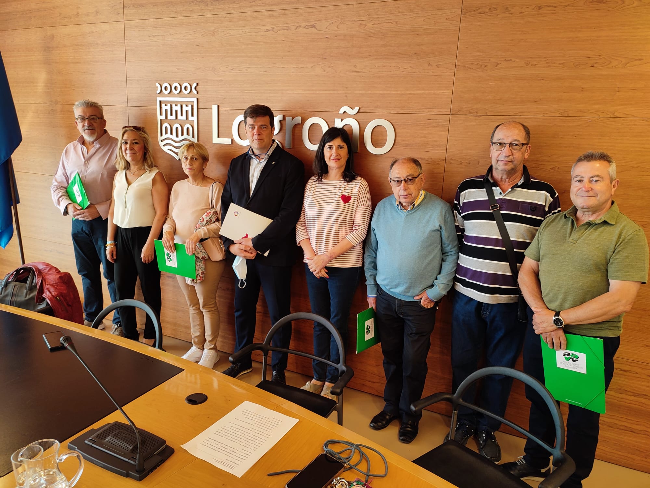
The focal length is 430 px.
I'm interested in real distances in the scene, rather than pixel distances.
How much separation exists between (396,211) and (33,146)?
3998mm

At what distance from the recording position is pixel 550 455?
2.42m

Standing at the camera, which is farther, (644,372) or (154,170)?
(154,170)

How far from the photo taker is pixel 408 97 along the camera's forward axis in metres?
2.82

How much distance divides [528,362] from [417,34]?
2087 mm

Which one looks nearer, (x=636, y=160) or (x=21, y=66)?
(x=636, y=160)

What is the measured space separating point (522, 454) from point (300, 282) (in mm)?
1900

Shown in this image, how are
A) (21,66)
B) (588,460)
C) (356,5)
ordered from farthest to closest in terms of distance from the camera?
(21,66), (356,5), (588,460)

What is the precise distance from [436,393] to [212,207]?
223cm

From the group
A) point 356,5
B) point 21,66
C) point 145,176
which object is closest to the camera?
point 356,5

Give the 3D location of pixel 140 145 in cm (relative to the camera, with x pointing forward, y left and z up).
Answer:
(354, 152, 81)

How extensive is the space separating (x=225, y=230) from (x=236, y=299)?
0.58m

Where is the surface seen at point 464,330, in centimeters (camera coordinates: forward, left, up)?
(264, -86, -53)

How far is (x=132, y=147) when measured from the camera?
3.50m

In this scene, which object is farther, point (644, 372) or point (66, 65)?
point (66, 65)

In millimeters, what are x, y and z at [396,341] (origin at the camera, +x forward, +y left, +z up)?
(2857, -478, -644)

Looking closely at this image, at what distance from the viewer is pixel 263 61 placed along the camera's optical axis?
3232 mm

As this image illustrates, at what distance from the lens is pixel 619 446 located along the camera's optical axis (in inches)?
104

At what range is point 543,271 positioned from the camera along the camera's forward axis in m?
2.21

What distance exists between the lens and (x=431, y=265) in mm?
2609

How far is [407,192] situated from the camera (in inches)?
100

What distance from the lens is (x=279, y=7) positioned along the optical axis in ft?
10.2

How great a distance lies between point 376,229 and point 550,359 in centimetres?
122
